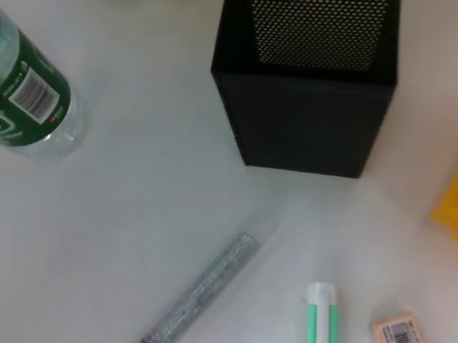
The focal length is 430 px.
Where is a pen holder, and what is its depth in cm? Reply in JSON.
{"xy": [308, 93], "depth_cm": 17.6}
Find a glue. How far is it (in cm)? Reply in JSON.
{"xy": [322, 317], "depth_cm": 22.9}
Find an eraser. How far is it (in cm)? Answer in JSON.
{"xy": [397, 331], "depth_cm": 22.2}
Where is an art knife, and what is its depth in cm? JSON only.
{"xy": [204, 289], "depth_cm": 23.9}
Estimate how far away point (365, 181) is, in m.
0.257
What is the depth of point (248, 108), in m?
0.196
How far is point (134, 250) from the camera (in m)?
0.261
